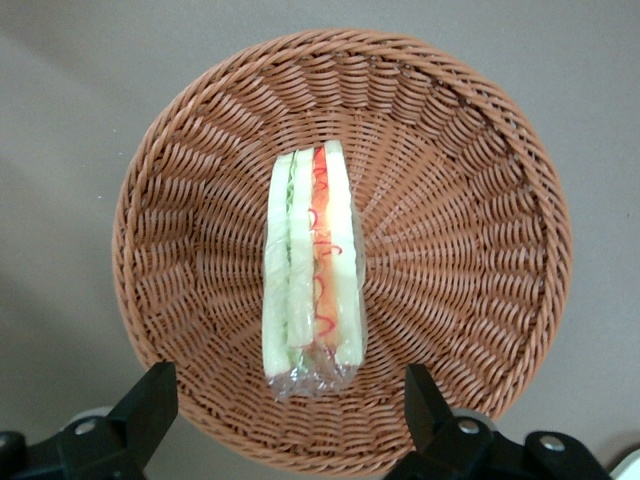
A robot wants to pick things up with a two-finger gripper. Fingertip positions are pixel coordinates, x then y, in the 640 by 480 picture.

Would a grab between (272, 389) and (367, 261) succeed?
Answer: No

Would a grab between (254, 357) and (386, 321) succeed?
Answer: Yes

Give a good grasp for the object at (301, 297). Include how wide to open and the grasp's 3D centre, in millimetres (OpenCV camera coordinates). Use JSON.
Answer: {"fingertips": [[241, 351], [398, 303]], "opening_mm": 88, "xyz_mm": [-2, 44, 204]}

